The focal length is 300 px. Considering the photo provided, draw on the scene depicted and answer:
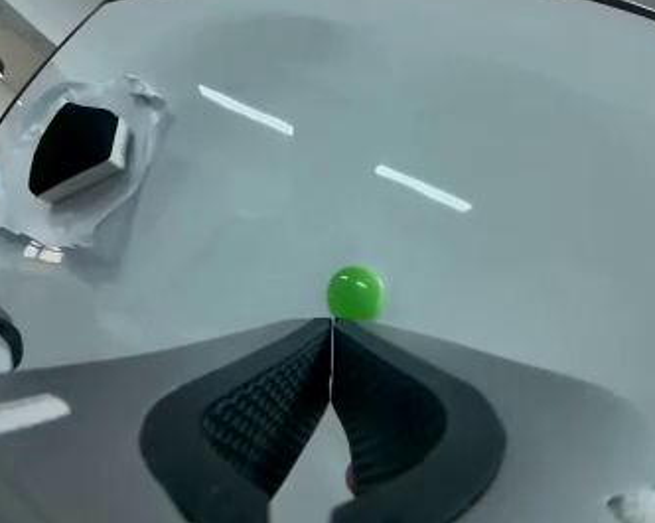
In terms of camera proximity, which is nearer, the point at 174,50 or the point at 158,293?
the point at 158,293

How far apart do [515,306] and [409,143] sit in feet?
0.384

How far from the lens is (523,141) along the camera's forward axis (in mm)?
162

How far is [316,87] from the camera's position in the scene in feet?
0.674

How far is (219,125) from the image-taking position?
0.216 metres

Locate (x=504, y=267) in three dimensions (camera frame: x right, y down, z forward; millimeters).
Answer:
(95, 7, 151)

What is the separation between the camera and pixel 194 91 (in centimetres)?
23.5

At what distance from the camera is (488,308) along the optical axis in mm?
149

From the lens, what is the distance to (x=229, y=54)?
24.0cm

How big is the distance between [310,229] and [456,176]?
9.5 cm

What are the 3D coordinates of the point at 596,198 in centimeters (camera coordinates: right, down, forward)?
(16.6, -2.8, 14.4)

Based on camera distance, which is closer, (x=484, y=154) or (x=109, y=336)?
(x=484, y=154)

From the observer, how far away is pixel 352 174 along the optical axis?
0.182m

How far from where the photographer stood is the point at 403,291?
0.528 ft

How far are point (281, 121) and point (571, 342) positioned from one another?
9.17 inches

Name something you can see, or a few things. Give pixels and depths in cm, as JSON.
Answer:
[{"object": "green magnet", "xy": [354, 293], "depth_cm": 16.1}]

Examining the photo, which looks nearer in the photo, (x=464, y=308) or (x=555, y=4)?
(x=464, y=308)

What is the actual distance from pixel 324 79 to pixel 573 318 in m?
0.234
